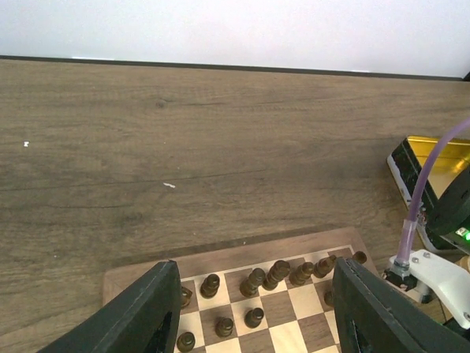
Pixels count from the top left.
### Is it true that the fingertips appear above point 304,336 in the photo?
Yes.

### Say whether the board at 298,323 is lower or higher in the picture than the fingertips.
In the picture, the board at 298,323 appears lower than the fingertips.

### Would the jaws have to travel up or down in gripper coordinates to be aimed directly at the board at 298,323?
It's down in the gripper's frame.

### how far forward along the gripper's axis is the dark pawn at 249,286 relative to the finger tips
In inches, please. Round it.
Around 6 inches to go.

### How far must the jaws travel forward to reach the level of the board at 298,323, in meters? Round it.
0.14 meters in the pointing direction.

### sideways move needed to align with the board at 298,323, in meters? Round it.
From here, 0.04 meters to the right.

